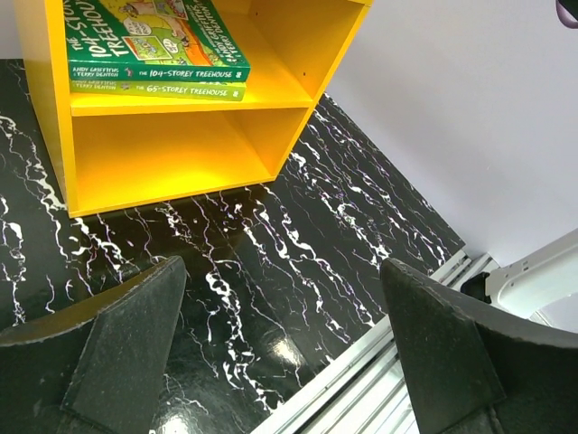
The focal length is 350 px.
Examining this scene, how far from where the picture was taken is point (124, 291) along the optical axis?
0.102m

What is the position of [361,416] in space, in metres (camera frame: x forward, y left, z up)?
(0.474, -0.097, -0.266)

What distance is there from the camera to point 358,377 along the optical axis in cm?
50.8

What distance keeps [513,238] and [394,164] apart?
315 mm

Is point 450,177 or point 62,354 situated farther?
point 450,177

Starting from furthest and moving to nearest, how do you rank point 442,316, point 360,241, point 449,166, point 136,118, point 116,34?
point 449,166 → point 360,241 → point 136,118 → point 116,34 → point 442,316

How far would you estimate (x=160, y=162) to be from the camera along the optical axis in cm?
57.1

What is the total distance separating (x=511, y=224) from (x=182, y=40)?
72.1 cm

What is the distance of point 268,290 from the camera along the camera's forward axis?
0.531 meters

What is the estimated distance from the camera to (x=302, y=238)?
619mm

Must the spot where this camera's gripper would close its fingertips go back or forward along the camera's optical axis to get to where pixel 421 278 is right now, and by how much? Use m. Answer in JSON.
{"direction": "back", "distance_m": 0.035}

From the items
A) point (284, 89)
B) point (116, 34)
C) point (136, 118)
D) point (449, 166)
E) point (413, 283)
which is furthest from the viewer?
point (449, 166)

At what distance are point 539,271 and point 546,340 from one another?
1.499ft

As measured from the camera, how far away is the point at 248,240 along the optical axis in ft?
1.869

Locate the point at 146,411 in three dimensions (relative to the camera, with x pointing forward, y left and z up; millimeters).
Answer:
(107, 44, -59)

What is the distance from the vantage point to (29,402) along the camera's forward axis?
0.060 meters

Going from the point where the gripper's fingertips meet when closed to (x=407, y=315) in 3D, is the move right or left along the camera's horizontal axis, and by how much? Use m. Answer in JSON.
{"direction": "right", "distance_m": 0.042}

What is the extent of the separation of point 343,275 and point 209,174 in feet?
0.941

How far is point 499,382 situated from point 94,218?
0.523 metres

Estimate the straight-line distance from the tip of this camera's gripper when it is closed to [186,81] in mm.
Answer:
323

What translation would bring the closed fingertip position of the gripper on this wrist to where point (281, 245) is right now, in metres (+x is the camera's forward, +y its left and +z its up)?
(0.441, 0.013, -0.023)

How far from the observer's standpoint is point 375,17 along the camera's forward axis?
0.812 m

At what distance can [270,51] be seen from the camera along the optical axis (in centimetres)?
55.4

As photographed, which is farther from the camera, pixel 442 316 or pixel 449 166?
pixel 449 166

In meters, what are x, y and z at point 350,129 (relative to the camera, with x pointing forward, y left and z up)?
(0.891, -0.153, 0.229)

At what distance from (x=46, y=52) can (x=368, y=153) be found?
68.8 centimetres

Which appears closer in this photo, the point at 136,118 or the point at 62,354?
the point at 62,354
